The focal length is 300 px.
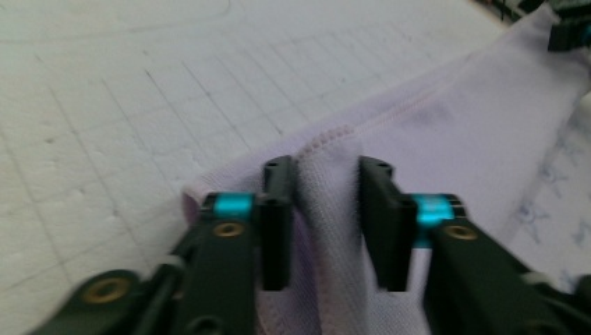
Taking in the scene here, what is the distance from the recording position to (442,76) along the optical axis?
0.236 metres

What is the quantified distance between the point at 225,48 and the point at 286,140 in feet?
0.239

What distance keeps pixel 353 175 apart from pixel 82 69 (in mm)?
129

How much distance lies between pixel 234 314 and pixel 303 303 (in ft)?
0.171

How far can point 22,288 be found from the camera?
0.283 ft

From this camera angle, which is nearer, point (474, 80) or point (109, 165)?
point (109, 165)

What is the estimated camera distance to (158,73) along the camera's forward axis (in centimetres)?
14.9

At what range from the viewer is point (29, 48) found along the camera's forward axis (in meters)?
0.134

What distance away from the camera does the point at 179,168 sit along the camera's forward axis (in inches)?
4.86

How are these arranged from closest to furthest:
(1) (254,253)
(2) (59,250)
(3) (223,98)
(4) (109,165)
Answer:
(1) (254,253)
(2) (59,250)
(4) (109,165)
(3) (223,98)

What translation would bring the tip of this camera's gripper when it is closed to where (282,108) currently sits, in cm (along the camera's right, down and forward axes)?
(-1.7, -3.9, 4.9)

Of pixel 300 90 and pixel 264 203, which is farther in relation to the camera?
pixel 300 90

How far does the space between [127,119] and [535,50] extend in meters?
0.331

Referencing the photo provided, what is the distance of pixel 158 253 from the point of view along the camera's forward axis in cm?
10.3

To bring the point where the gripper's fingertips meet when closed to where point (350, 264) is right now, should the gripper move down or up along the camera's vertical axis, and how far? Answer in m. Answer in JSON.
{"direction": "down", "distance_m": 0.023}

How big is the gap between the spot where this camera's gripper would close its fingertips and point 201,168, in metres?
0.051

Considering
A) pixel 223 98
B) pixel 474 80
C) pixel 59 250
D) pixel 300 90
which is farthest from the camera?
pixel 474 80

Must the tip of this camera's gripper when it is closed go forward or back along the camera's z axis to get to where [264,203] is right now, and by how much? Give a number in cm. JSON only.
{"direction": "back", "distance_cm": 3.8}

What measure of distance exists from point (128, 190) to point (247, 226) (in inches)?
2.60

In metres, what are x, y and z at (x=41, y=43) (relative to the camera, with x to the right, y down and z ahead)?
(-0.116, -0.056, 0.137)

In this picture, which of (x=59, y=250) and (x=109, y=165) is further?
(x=109, y=165)

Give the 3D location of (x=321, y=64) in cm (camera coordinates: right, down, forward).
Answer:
(1.7, -6.7, 19.7)

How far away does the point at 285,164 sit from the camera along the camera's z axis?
99mm

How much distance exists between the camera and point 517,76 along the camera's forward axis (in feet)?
0.813

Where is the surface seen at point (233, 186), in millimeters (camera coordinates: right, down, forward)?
(-22, 7, 106)

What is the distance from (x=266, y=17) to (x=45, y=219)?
6.91 inches

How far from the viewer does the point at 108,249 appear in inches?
3.88
